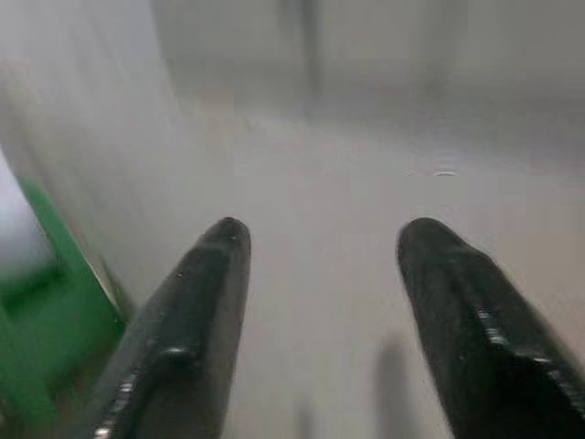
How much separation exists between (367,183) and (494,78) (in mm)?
63

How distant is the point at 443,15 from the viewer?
0.10 meters

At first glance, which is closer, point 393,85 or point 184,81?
point 393,85

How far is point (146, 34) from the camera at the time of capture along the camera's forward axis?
26.4 centimetres

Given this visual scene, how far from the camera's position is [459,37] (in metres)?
0.10

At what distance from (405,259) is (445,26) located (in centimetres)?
6.8

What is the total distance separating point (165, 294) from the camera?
0.07m

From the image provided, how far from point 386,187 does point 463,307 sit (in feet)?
0.28

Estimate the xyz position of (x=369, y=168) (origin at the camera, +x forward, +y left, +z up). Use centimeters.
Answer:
(15.1, -3.1, 2.0)

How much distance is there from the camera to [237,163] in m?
0.23

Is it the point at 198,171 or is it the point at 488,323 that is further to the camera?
the point at 198,171

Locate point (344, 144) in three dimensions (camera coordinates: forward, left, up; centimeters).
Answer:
(15.8, -2.1, 3.1)

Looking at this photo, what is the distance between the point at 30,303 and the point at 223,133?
87.9 centimetres

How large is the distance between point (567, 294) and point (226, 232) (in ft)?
0.34

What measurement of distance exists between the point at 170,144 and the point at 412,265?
0.875 feet

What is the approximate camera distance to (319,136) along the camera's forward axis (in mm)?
167

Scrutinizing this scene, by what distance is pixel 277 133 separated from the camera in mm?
191

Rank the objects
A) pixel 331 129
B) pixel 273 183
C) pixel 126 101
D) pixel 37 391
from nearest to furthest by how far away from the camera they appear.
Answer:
pixel 331 129 → pixel 273 183 → pixel 126 101 → pixel 37 391

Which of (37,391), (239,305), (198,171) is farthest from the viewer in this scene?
(37,391)

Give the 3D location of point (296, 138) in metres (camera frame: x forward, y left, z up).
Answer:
(0.180, -0.001, 0.038)

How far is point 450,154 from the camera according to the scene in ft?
0.40

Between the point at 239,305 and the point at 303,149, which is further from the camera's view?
the point at 303,149

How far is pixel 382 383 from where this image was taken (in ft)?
0.65
